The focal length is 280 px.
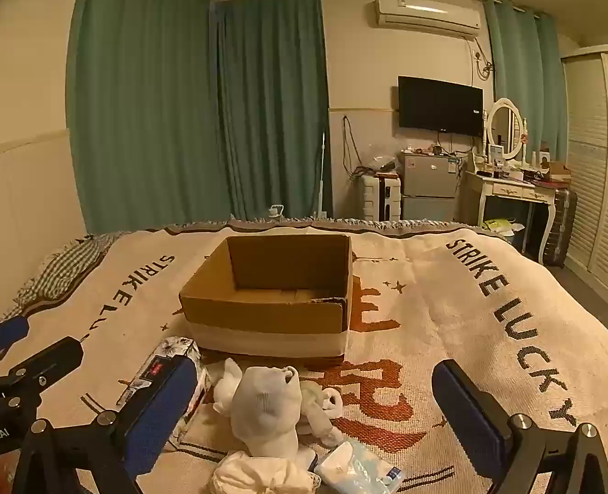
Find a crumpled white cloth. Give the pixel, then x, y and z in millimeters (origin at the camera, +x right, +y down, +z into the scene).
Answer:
[260, 480], at (-39, 192, 174)

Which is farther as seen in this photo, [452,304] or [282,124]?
[282,124]

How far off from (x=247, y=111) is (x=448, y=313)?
7.646 feet

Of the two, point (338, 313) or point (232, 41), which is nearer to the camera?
point (338, 313)

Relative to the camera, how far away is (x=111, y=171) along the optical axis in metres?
1.107

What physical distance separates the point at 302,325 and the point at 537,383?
0.912ft

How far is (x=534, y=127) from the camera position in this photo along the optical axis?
1.678 metres

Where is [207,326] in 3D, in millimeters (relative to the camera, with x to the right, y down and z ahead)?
(-127, 100, 342)

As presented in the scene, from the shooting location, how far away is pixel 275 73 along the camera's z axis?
207.1 cm

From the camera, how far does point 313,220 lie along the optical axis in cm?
82.4

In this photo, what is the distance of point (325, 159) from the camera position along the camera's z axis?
2262 mm

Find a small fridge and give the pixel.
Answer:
(428, 189)

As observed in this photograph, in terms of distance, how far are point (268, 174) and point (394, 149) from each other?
1.077m

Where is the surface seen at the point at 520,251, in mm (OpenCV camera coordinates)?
(1953, -18, 2025)

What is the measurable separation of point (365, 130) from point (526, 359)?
7.109 feet

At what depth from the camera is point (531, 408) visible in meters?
0.168

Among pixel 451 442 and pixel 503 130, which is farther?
pixel 503 130

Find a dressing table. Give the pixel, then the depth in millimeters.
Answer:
[513, 193], 1636 millimeters

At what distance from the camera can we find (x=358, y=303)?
480 millimetres

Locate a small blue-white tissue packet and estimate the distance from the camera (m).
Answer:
[359,474], 0.188 m

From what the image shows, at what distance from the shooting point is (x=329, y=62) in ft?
6.452

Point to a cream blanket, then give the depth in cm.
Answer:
[499,336], 28.0 cm
